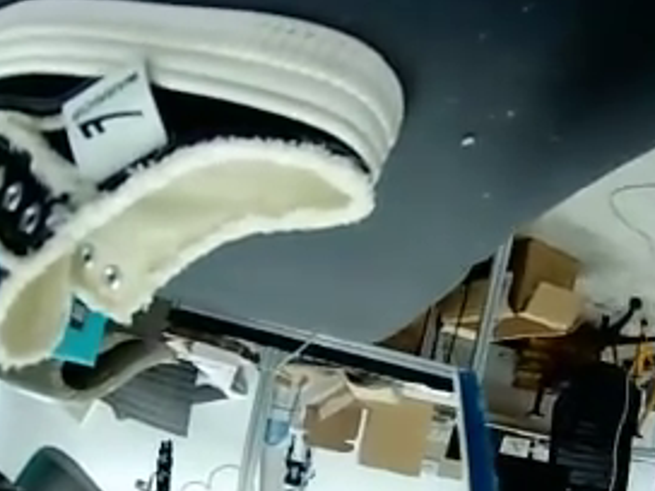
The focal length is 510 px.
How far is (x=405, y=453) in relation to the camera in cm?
173.9

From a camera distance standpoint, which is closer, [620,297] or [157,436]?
[620,297]

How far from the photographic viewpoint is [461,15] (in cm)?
14.4

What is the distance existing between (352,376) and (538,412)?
153.4cm

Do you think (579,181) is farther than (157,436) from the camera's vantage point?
No

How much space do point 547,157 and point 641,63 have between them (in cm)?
7.1

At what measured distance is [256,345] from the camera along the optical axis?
4.750ft

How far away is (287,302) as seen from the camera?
0.642 metres

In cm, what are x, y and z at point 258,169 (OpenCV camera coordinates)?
(-2.8, -3.0, 19.7)

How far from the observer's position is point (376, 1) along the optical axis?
150 mm

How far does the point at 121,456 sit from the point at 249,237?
3.549m

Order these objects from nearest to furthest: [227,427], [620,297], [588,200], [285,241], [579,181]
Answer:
[579,181], [285,241], [588,200], [620,297], [227,427]

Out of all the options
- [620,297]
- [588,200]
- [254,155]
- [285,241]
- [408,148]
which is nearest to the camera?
[254,155]

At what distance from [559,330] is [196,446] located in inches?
97.28

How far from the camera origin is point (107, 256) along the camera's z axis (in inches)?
8.92

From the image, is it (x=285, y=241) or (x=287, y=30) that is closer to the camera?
(x=287, y=30)

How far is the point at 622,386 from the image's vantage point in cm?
207.6

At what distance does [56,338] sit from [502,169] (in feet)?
0.702

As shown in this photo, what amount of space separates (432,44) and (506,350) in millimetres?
2813

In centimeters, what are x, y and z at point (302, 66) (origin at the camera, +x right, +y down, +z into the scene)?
(-1.2, -6.1, 16.6)

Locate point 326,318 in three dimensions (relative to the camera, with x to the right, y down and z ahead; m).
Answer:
(-0.002, 0.099, 0.687)

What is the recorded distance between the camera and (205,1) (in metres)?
0.169

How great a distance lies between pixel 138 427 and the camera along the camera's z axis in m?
3.336
